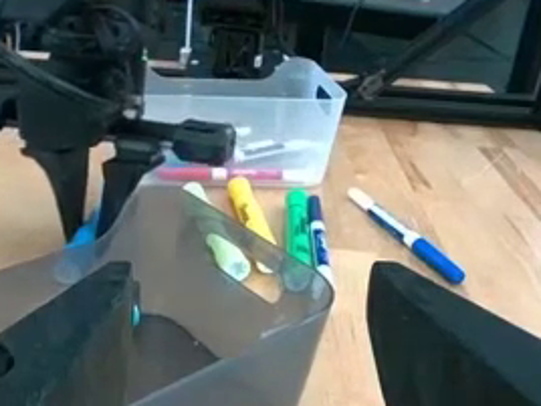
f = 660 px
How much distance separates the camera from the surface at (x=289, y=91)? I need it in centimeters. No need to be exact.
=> It's 65 centimeters away.
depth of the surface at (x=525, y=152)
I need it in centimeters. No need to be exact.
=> Roughly 70 centimeters.
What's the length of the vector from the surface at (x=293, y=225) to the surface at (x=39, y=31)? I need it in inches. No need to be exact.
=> Best guess: 9 inches.
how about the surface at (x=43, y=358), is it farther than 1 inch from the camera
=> yes
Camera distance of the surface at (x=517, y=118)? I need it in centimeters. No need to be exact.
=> Its depth is about 75 centimeters.
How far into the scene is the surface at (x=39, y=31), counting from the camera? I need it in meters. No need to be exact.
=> That's 0.33 meters.
